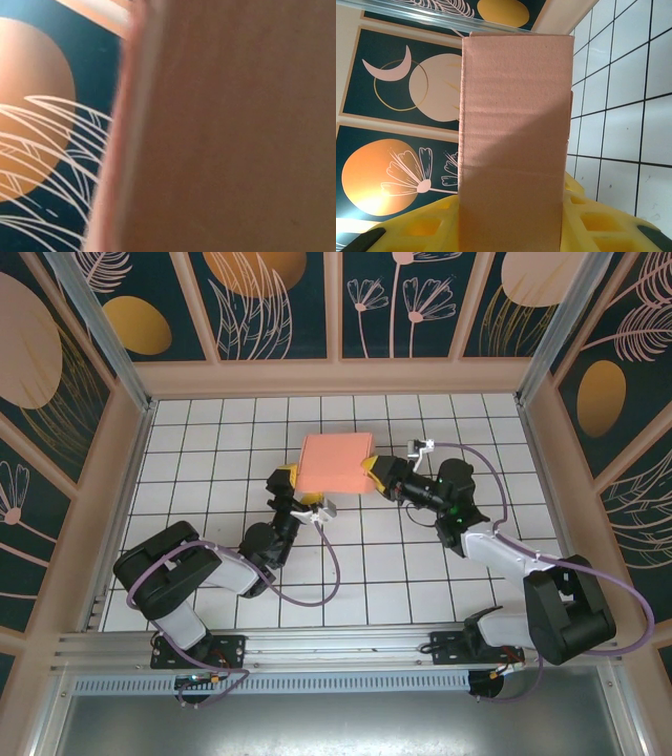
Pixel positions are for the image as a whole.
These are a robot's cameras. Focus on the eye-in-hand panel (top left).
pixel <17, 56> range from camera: 0.549 meters
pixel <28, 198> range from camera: 0.567 meters
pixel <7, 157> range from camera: 0.562 meters
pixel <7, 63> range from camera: 0.550 meters
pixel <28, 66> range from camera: 0.550 meters
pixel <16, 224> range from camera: 0.570 meters
